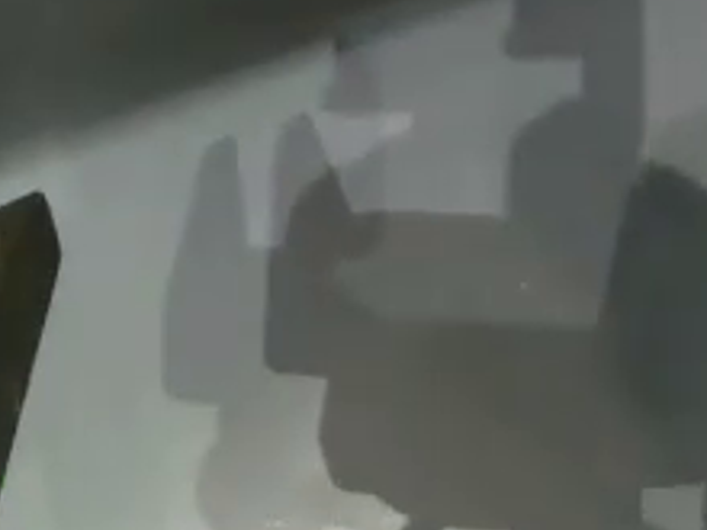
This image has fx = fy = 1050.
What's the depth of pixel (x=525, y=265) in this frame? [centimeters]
That's 21.7 cm.
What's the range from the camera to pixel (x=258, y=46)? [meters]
Looks like 0.240 m.
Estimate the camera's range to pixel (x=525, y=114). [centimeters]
Somewhere near 22.2 cm.
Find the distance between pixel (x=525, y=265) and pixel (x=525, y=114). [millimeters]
Estimated: 32 mm.
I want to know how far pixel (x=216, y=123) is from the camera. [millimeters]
Approximately 239 mm.
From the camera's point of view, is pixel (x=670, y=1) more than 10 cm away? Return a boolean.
True
